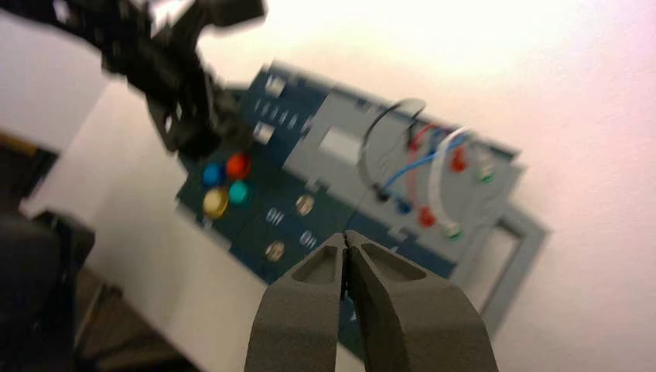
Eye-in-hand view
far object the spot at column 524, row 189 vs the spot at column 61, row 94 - The spot at column 61, row 94.
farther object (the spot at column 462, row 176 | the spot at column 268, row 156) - The spot at column 268, row 156.
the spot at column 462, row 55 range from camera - 42 cm.
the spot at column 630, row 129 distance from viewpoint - 33 cm.
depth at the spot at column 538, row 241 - 27 cm.
